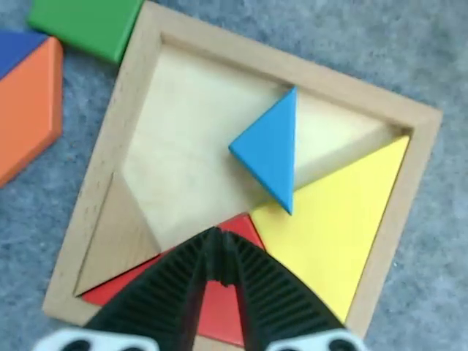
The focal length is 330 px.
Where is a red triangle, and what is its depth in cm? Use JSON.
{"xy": [220, 318], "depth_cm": 12.3}
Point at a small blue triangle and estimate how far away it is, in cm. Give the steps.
Position in the image: (264, 148)
Opposite edges: (229, 148), (294, 150)
Apparent size = sqrt((294 - 229)^2 + (150 - 148)^2) = 65 px
Physical size: about 2.4 cm
Depth = focal length * physical size / apparent size = 330 * 2.4 / 65 = 12.2 cm
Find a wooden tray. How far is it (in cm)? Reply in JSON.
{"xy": [163, 180], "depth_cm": 12.7}
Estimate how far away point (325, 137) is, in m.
0.131
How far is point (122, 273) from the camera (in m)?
0.121
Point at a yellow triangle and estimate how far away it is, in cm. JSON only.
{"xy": [322, 243], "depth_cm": 12.6}
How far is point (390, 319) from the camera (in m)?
0.138
